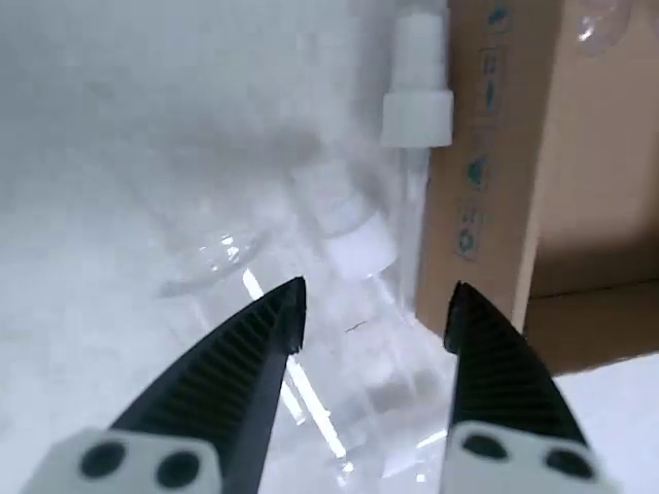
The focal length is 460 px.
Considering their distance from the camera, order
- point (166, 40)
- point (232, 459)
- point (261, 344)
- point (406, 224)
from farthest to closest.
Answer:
1. point (406, 224)
2. point (166, 40)
3. point (261, 344)
4. point (232, 459)

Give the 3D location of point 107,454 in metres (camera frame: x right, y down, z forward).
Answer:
(-0.036, 0.033, 0.073)

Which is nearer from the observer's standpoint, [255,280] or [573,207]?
[255,280]

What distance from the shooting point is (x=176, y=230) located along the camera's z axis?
145mm

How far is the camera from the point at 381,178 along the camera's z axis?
0.167 meters

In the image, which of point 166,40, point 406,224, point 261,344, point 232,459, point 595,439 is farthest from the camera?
point 595,439

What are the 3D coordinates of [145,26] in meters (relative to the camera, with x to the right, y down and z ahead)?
(-0.055, -0.063, 0.132)

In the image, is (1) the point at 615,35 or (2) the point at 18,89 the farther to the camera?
(1) the point at 615,35

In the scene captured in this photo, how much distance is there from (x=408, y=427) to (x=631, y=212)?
141mm

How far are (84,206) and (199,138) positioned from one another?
38 millimetres

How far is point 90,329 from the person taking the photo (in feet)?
0.465

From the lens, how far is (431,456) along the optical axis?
7.84 inches

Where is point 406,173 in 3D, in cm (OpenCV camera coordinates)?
(2.5, -2.7, 17.0)

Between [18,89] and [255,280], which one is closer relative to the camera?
[18,89]

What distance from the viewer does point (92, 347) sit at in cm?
14.3

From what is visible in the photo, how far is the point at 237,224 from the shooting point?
0.152 meters

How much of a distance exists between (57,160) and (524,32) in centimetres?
13.5

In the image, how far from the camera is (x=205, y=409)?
0.089 meters

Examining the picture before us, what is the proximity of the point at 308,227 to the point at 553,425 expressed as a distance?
10.0cm

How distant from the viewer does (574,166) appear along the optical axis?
19.5 cm

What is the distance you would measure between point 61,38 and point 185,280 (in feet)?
0.248

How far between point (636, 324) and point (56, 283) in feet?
0.703

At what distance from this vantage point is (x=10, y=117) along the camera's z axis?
0.406ft
